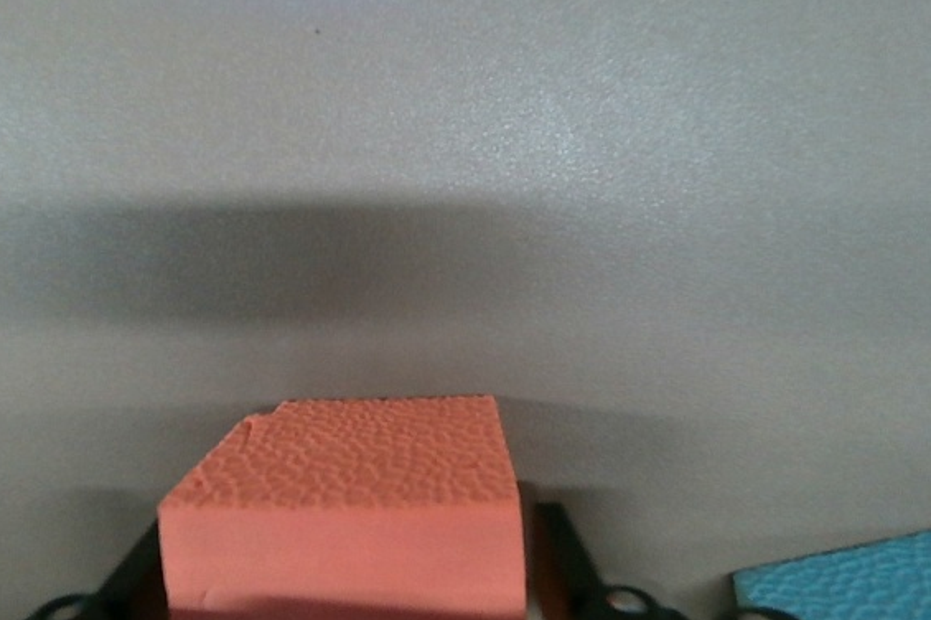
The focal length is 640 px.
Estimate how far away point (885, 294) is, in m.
0.144
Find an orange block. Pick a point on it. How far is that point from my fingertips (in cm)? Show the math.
Where the fingertips would meet: at (365, 518), depth ≈ 16.4 cm
Orange block: at (343, 540), depth ≈ 9.7 cm
Forward = object depth - fingertip depth = 9.7 - 16.4 = -6.7 cm
Right of the fingertips ≈ 0.1 cm
Down from the fingertips ≈ -2.1 cm
Straight-line distance = sqrt(forward^2 + right^2 + down^2) = sqrt((-6.7)^2 + 0.1^2 + (-2.1)^2) = 7.0 cm
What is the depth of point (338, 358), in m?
0.152
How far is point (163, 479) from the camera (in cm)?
15.9
